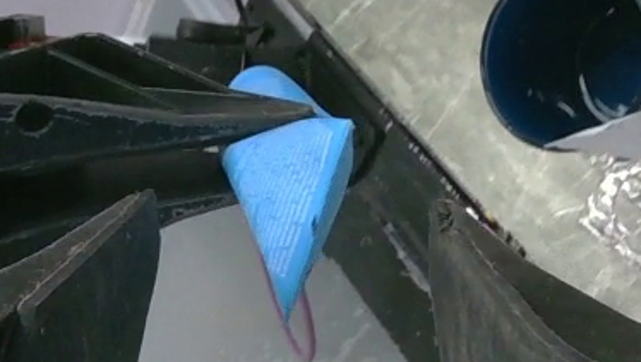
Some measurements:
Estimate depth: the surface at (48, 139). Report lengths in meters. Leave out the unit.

0.182

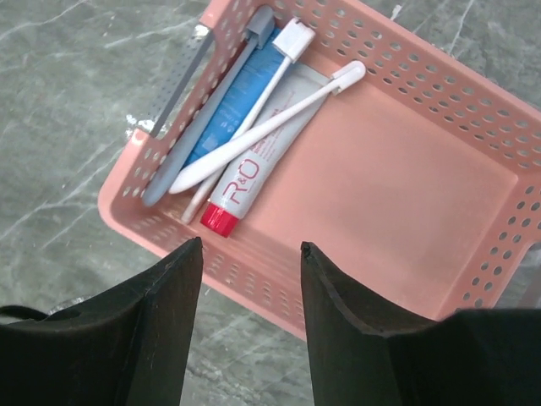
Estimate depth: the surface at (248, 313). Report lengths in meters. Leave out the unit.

0.325

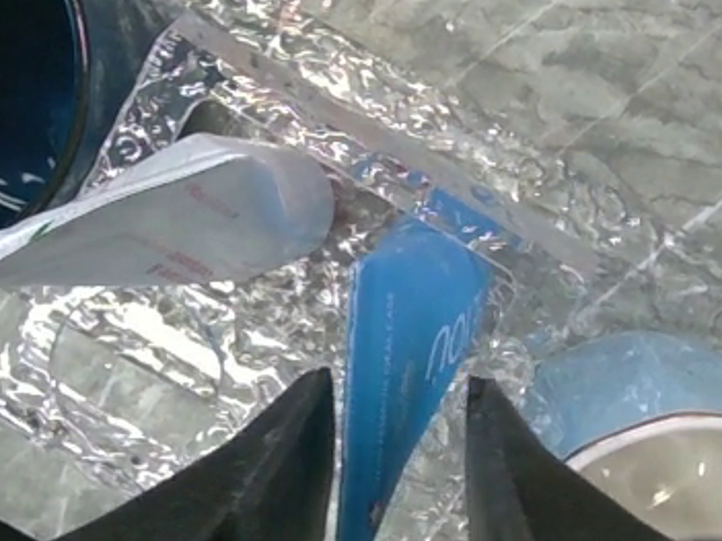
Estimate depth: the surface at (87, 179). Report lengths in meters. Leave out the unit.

0.197

